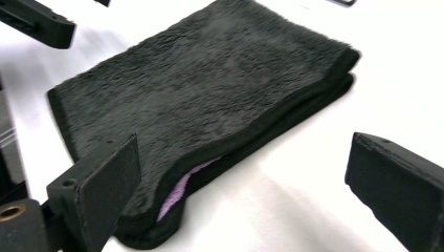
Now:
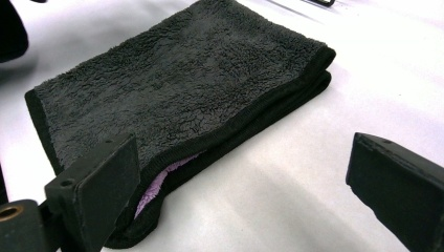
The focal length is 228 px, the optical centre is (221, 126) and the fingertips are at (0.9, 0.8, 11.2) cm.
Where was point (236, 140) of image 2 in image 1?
[259, 142]
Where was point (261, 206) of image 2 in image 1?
[283, 210]
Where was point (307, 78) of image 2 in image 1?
[331, 80]
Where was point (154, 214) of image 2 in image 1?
[178, 217]
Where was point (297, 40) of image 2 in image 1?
[320, 41]
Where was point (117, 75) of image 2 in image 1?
[136, 74]
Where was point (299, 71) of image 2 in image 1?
[323, 72]
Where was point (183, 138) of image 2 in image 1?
[207, 139]
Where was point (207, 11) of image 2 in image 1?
[226, 10]
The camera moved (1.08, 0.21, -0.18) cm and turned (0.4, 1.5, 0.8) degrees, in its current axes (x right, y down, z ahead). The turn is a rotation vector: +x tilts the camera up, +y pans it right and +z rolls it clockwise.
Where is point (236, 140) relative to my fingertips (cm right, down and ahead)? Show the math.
In image 1: (259, 142)
Lens distortion: small
With the camera's turn undone = (259, 142) rotated by (-0.4, -1.5, -0.8) degrees = (253, 143)
Shift in x = 253 − 236 = 17 px
Pixels from centre = 253 − 221 = 32 px
Depth = (focal length × move right − pixels from centre × move ahead) / shift = (228 × 1.08 − 32 × (-0.18)) / 17 = (246.24 − (-5.76)) / 17 = 252 / 17 = 14.8 cm
Right of the camera = (x − centre x) × depth / focal length = (236 − 221) × 14.8 / 228 = 1.0 cm
Down from the camera = (y − centre y) × depth / focal length = (140 − 126) × 14.8 / 228 = 0.9 cm
From the fingertips = (right, down, depth) − fingertips = (1.0, 0.9, 14.8) − (0.9, 0.8, 11.2) = (0.1, 0.1, 3.6) cm
Between the fingers? no
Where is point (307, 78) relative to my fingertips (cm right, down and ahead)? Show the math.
In image 1: (331, 80)
Lens distortion: small
With the camera's turn undone = (331, 80) rotated by (-0.4, -1.5, -0.8) degrees = (323, 81)
Shift in x = 323 − 307 = 16 px
Pixels from centre = 323 − 221 = 102 px
Depth = (focal length × move right − pixels from centre × move ahead) / shift = (228 × 1.08 − 102 × (-0.18)) / 16 = (246.24 − (-18.36)) / 16 = 264.6 / 16 = 16.5 cm
Right of the camera = (x − centre x) × depth / focal length = (307 − 221) × 16.5 / 228 = 6.2 cm
Down from the camera = (y − centre y) × depth / focal length = (78 − 126) × 16.5 / 228 = -3.5 cm
From the fingertips = (right, down, depth) − fingertips = (6.2, -3.5, 16.5) − (0.9, 0.8, 11.2) = (5.3, -4.3, 5.3) cm
Between the fingers? no
